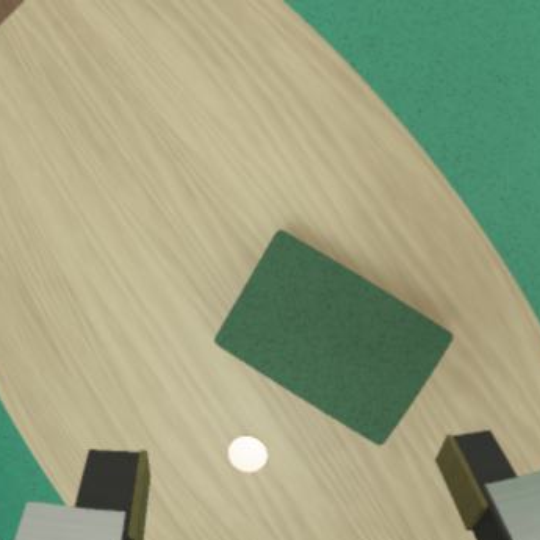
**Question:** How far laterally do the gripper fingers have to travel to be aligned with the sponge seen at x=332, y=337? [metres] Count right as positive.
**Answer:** 0.042

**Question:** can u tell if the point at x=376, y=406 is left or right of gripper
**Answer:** right

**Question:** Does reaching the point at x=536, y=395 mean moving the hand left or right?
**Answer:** right

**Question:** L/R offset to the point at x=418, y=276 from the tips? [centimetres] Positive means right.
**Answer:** 9.8

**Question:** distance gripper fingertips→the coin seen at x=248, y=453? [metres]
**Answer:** 0.174

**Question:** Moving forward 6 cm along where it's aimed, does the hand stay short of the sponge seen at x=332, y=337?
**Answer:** Yes

